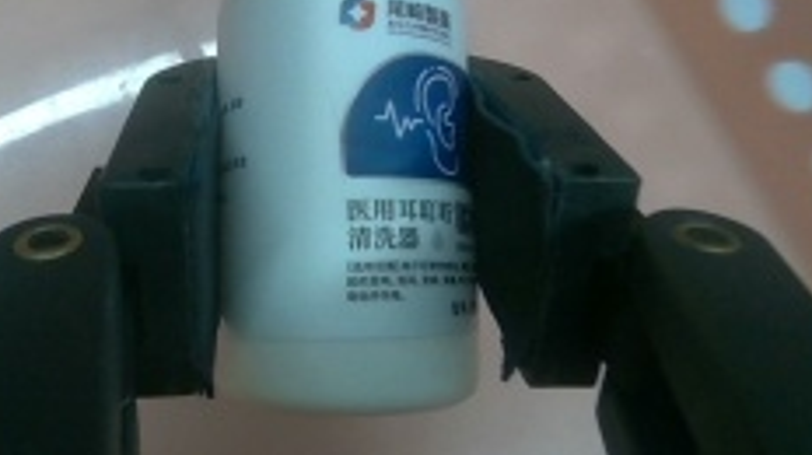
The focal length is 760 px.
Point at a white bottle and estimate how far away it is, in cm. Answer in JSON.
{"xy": [344, 204], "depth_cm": 8.2}
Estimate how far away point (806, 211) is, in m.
0.128
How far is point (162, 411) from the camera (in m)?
0.124
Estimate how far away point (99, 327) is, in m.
0.063
